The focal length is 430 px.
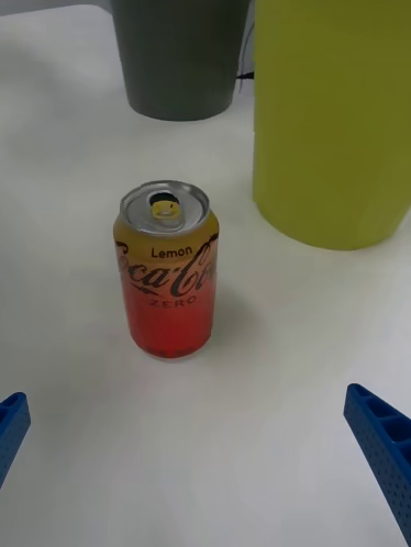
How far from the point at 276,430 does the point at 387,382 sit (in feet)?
0.308

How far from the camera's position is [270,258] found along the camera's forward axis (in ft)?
1.358

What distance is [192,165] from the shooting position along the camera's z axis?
1.745ft

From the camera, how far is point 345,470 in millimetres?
275

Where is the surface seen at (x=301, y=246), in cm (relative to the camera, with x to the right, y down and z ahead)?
(9.3, -2.6, 42.6)

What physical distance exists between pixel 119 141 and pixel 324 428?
44.2cm

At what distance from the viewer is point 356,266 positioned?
1.334 feet

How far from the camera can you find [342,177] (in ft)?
1.184

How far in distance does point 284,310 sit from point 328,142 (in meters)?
0.140

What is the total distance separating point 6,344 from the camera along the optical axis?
32.9cm

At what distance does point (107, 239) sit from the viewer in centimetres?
42.7

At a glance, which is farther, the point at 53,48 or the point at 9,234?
the point at 53,48

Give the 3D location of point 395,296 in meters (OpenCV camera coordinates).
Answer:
(0.165, 0.020, 0.381)

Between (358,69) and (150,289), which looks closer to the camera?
(150,289)

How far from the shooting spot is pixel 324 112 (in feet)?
1.074

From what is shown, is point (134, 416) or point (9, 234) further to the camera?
point (9, 234)

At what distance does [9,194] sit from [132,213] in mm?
283
